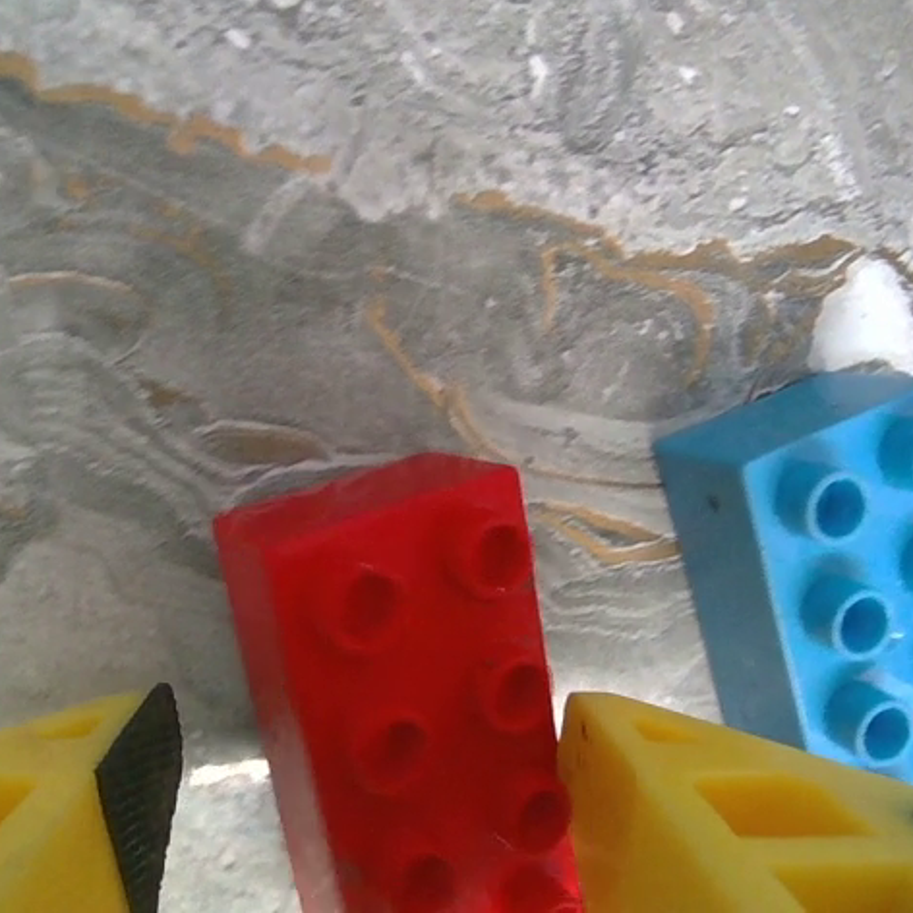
If the gripper and the blue brick located at (817, 496) were listed in the camera's left-to-right order, would the blue brick located at (817, 496) come last? Answer: yes
Which way, rightward or leftward in the camera's view, must the blue brick located at (817, 496) be slid to knock into the red lego located at (383, 585)? Answer: leftward
